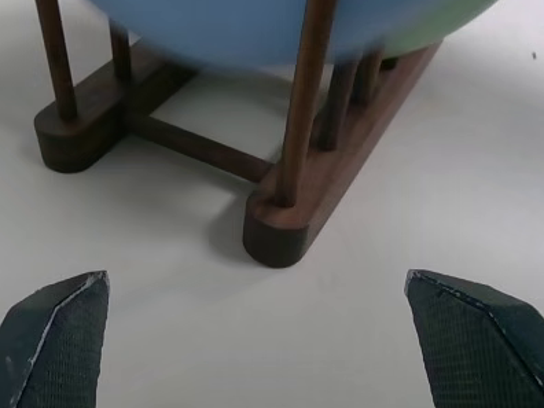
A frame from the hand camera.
1. Would you say pixel (208, 249) or pixel (33, 375) is farther from the camera? Answer in a sentence.
My answer is pixel (208, 249).
2. How far are pixel (105, 253) and pixel (276, 234) from each other, in centimetres? Tell me briefly.
Straight line: 6.1 centimeters.
3. Pixel (430, 307) or pixel (140, 271): which one is nearer the camera? Answer in a sentence.
Pixel (430, 307) is closest.
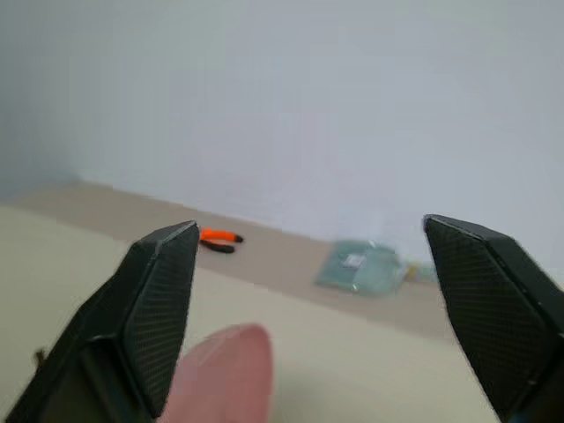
4. Would you say pixel (75, 185) or pixel (194, 203) is farther from the camera? Answer in a sentence.
My answer is pixel (75, 185).
5. How far are pixel (85, 74) and pixel (194, 203) from each other, in centimetres? Tell me briefly.
Straight line: 40.3 centimeters.
6. Pixel (500, 340) or pixel (85, 74): which one is nearer the camera? Answer in a sentence.
Pixel (500, 340) is closest.
